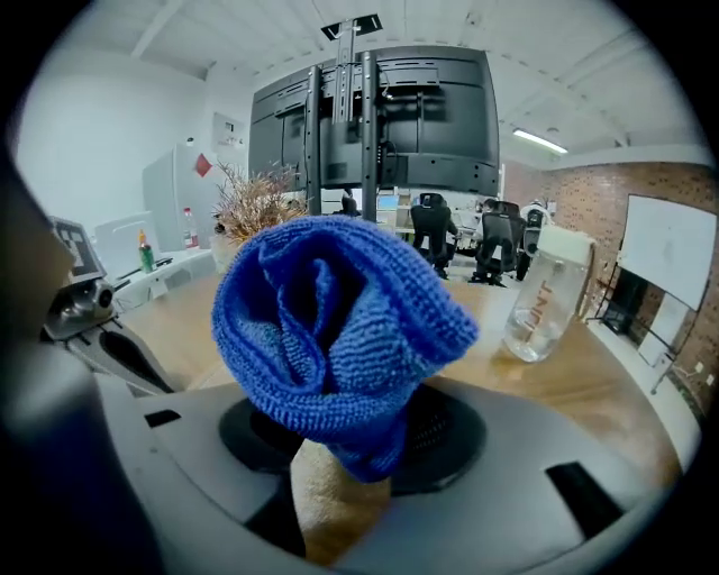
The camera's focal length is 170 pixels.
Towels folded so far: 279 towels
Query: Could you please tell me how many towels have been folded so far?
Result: 279 towels
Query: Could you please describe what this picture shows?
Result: A wide-angle view of an office-like room shows a bunched blue cloth close to the camera, with a wooden table, the back of a large screen on a stand, office chairs and a brick wall behind it.
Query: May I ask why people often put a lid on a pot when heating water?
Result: A lid keeps heat and steam in, so the water boils sooner.
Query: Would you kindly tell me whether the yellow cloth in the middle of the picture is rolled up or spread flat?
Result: The cloth in the middle is actually blue rather than yellow, and it is bunched into a roll.
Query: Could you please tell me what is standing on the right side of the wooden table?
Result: It is a clear bottle with a pale lid and some lettering on its side.
Query: What is the depth value of the point at [344, 207] in inches?
Result: Its depth is about 63.9 inches.
Query: Let me check the distance from the blue cloth at [336, 327] to the point at [457, 229]. Give it in inches.
Result: 90.9 inches or so.
